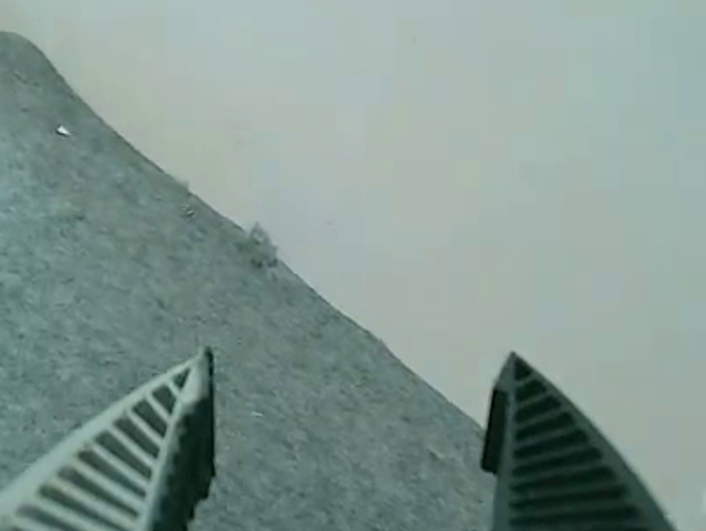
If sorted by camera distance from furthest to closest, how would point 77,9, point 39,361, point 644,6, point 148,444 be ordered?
point 77,9 > point 644,6 > point 39,361 > point 148,444

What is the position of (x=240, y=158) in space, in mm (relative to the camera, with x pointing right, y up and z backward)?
(-87, 82, -611)

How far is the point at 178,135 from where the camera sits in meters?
0.63

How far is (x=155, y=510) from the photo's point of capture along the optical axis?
94 millimetres

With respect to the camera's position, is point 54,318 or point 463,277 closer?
point 54,318

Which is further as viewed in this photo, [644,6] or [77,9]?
[77,9]

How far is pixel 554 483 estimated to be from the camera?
0.10 m

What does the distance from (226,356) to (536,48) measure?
0.27 metres

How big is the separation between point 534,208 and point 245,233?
0.20 m

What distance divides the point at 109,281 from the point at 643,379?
0.34m

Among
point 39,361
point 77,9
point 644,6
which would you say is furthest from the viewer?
point 77,9

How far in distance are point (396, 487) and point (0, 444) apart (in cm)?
22.1

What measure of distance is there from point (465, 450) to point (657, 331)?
0.14 meters

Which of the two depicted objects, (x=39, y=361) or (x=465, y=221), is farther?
(x=465, y=221)

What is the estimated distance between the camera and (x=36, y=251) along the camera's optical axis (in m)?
0.42

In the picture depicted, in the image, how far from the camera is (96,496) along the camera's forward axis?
9.3 centimetres

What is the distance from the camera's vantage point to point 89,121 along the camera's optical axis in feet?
1.86

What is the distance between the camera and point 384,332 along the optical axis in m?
0.59

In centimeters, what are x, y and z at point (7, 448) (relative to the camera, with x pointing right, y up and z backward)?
(-13.6, -7.2, -31.2)

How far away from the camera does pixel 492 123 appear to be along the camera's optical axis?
20.81 inches

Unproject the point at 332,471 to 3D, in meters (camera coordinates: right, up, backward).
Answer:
(-0.011, -0.110, -0.430)

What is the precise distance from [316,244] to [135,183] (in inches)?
5.60

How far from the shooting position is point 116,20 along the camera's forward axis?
0.62 metres
